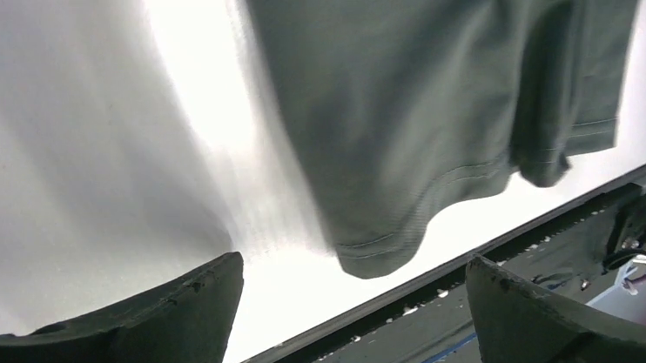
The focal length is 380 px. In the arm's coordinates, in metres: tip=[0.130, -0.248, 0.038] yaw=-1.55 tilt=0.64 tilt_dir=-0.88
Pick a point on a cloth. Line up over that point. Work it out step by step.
Cloth: pixel (442, 93)
Going straight down, the gripper lands at: (319, 228)
Offset right in the picture: about 0.063 m
Offset up in the picture: about 0.055 m
Picture right, in the arm's axes = (cos(yaw), sin(yaw)) = (cos(-1.55), sin(-1.55)) = (0.021, -1.000)
Picture up, in the arm's axes = (-sin(yaw), cos(yaw)) = (1.000, 0.021)
Move = offset right * picture right + offset up * picture up = 0.063 * (0.021, -1.000) + 0.055 * (1.000, 0.021) = (0.056, -0.062) m
New position = tip + move = (0.130, -0.248) + (0.056, -0.062) = (0.186, -0.310) m
Length of the move = sqrt(0.056^2 + (-0.062)^2) = 0.084 m
Already lined up (within 0.02 m)? 0.084 >= 0.02, so no
